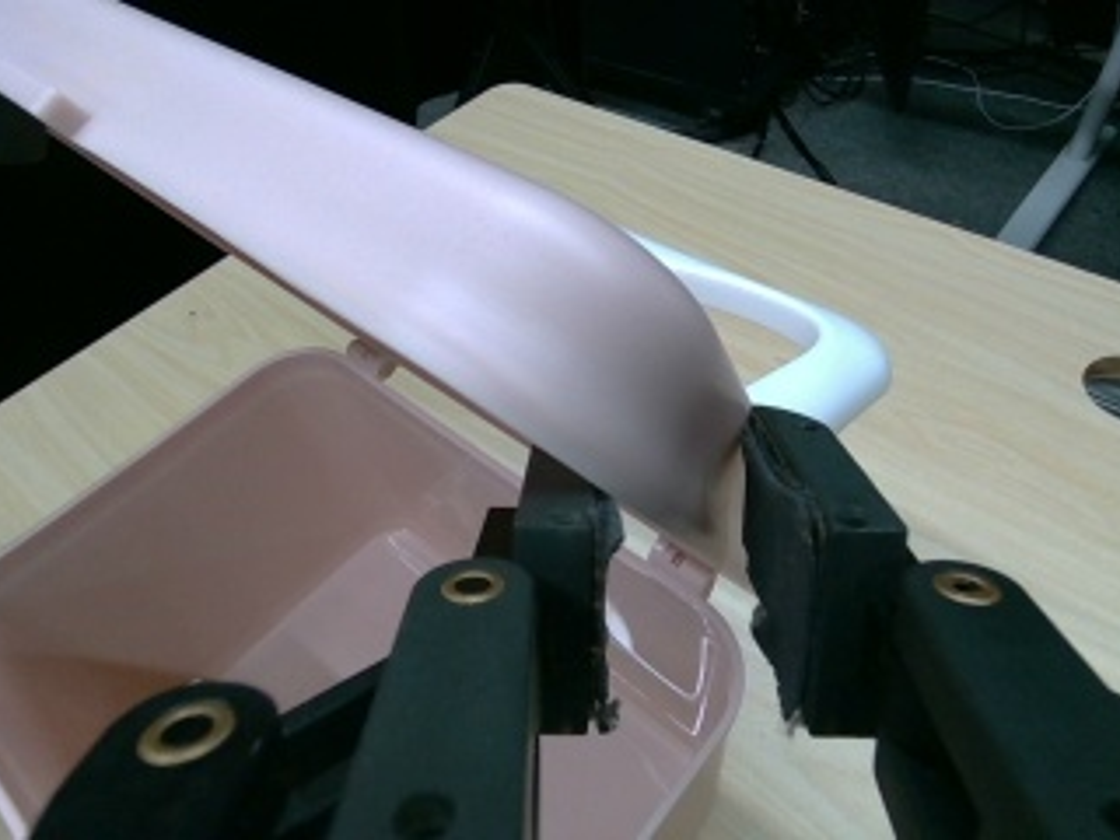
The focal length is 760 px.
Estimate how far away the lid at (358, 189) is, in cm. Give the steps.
Physical size: about 2.1 cm
Endpoints: (294, 288), (399, 127)
Apparent size = sqrt((399 - 294)^2 + (288 - 127)^2) = 192 px
Distance from the camera = focal length * physical size / apparent size = 760 * 2.1 / 192 = 8.3 cm
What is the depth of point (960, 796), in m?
0.065
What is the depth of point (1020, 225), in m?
1.411
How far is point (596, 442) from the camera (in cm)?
8.1
